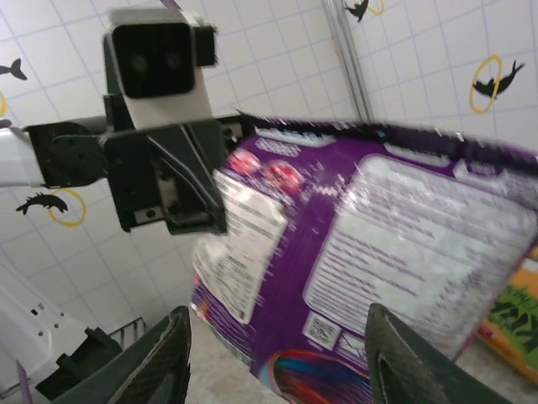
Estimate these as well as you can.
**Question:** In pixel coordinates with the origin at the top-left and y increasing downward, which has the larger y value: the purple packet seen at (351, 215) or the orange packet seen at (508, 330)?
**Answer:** the orange packet

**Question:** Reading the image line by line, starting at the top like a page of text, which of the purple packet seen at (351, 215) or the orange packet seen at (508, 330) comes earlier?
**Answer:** the purple packet

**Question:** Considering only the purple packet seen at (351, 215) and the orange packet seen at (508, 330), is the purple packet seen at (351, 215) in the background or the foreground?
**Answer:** the foreground

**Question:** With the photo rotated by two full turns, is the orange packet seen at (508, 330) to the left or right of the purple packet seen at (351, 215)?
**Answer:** right

